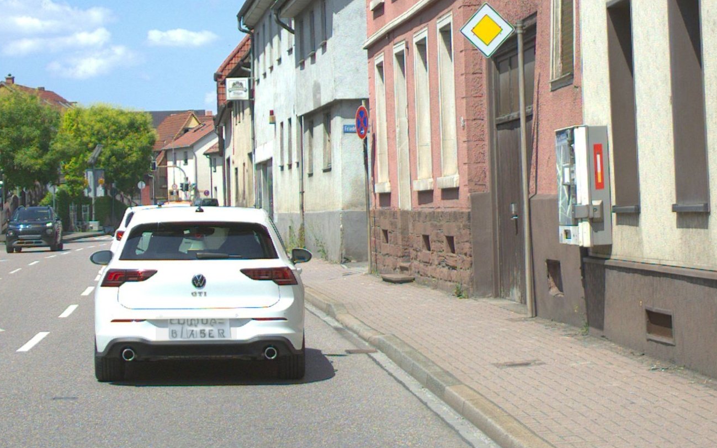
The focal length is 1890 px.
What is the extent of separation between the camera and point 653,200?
48.7ft

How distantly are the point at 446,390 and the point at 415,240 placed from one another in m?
15.9

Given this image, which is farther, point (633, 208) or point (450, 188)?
point (450, 188)

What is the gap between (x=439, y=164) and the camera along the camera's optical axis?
28.1m

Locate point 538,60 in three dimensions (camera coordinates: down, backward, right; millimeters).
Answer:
(-1690, -19765, 1881)

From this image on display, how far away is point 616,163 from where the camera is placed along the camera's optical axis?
16137 millimetres

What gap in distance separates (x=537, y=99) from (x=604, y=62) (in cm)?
311

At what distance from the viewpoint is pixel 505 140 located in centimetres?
2421

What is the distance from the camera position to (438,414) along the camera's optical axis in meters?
13.5

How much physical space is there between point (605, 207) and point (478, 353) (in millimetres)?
1799

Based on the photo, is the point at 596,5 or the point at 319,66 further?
the point at 319,66

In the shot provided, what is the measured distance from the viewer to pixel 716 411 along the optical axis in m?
11.6

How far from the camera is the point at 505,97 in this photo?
24131 millimetres

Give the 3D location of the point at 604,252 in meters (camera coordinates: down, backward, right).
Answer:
(0.24, -16.01, 2.08)

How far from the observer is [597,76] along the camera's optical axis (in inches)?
705

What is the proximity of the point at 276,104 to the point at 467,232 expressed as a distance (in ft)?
110

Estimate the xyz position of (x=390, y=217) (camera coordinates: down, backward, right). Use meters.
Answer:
(-0.12, -33.39, 0.57)

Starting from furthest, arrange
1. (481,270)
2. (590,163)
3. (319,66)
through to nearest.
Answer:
1. (319,66)
2. (481,270)
3. (590,163)

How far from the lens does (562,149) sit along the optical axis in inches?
768

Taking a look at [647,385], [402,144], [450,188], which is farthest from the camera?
[402,144]

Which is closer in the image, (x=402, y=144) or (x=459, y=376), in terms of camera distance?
(x=459, y=376)

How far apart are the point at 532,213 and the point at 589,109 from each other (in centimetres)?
464

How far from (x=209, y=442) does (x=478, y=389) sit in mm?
2868
